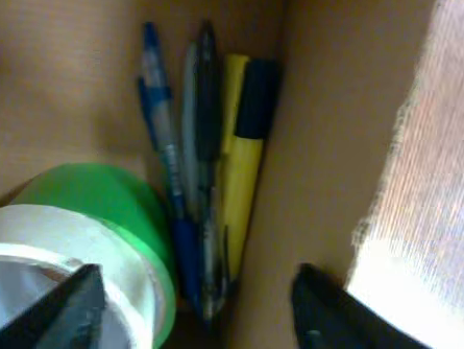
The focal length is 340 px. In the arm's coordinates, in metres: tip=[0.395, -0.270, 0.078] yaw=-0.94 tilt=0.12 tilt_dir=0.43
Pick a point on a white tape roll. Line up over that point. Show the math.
White tape roll: at (5, 255)
Where the gripper would land: (199, 188)
Gap right in the picture ≈ -0.057 m
Gap up in the picture ≈ 0.005 m (measured in the arm's xy plane; from this camera angle, the point appears below the landing spot)
Picture right, in the arm's axes = (cos(yaw), sin(yaw)) = (cos(-0.94), sin(-0.94)) = (0.590, -0.808)
Picture up, in the arm's axes = (-sin(yaw), cos(yaw)) = (0.808, 0.590)
Move = gap right * picture right + gap up * picture up = -0.057 * (0.590, -0.808) + 0.005 * (0.808, 0.590) = (-0.030, 0.049) m
Target = tip + move = (0.395, -0.270) + (-0.030, 0.049) = (0.365, -0.221) m
Length of the move = sqrt((-0.030)^2 + 0.049^2) = 0.057 m
Already lined up (within 0.02 m)? 0.057 >= 0.02, so no
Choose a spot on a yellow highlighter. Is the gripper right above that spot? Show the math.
Yellow highlighter: at (243, 161)
Where the gripper would land: (199, 188)
Gap right in the picture ≈ 0.019 m
Gap up in the picture ≈ 0.014 m
Picture right, in the arm's axes = (cos(yaw), sin(yaw)) = (cos(-0.94), sin(-0.94)) = (0.590, -0.808)
Picture up, in the arm's axes = (-sin(yaw), cos(yaw)) = (0.808, 0.590)
Move = gap right * picture right + gap up * picture up = 0.019 * (0.590, -0.808) + 0.014 * (0.808, 0.590) = (0.023, -0.007) m
Target = tip + move = (0.395, -0.270) + (0.023, -0.007) = (0.418, -0.277) m
Length of the move = sqrt(0.023^2 + (-0.007)^2) = 0.024 m
Lined up (within 0.02 m)? 0.024 >= 0.02, so no
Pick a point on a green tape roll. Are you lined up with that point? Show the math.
Green tape roll: at (104, 198)
Where the gripper would land: (199, 188)
Gap right in the picture ≈ -0.038 m
Gap up in the picture ≈ 0.003 m
Picture right, in the arm's axes = (cos(yaw), sin(yaw)) = (cos(-0.94), sin(-0.94)) = (0.590, -0.808)
Picture up, in the arm's axes = (-sin(yaw), cos(yaw)) = (0.808, 0.590)
Move = gap right * picture right + gap up * picture up = -0.038 * (0.590, -0.808) + 0.003 * (0.808, 0.590) = (-0.020, 0.032) m
Target = tip + move = (0.395, -0.270) + (-0.020, 0.032) = (0.375, -0.238) m
Length of the move = sqrt((-0.020)^2 + 0.032^2) = 0.038 m
Lined up (within 0.02 m)? 0.038 >= 0.02, so no
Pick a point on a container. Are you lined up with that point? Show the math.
Container: at (57, 88)
Where the gripper would land: (199, 188)
Gap right in the picture ≈ -0.066 m
Gap up in the picture ≈ 0.043 m
Picture right, in the arm's axes = (cos(yaw), sin(yaw)) = (cos(-0.94), sin(-0.94)) = (0.590, -0.808)
Picture up, in the arm's axes = (-sin(yaw), cos(yaw)) = (0.808, 0.590)
Move = gap right * picture right + gap up * picture up = -0.066 * (0.590, -0.808) + 0.043 * (0.808, 0.590) = (-0.004, 0.079) m
Target = tip + move = (0.395, -0.270) + (-0.004, 0.079) = (0.391, -0.191) m
Length of the move = sqrt((-0.004)^2 + 0.079^2) = 0.079 m
Lined up (within 0.02 m)? 0.079 >= 0.02, so no
